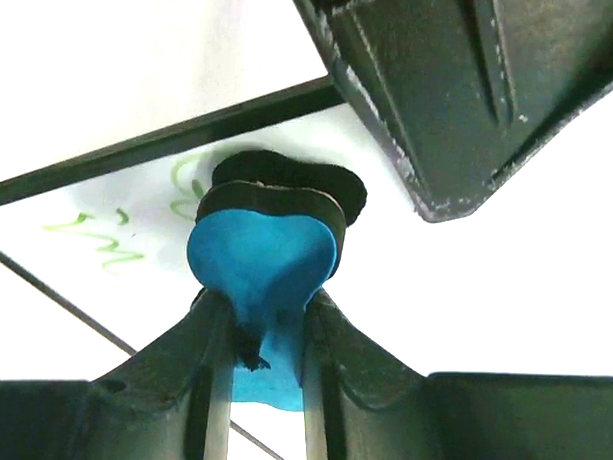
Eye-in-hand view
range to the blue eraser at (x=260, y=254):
12 cm
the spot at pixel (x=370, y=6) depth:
7 cm
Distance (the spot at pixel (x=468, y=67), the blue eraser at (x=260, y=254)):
6 cm
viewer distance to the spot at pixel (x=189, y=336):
10 cm
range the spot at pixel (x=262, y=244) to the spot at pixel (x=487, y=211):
7 cm
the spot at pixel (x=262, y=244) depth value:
11 cm
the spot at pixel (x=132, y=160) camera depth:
13 cm
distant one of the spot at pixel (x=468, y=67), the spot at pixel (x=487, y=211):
the spot at pixel (x=487, y=211)
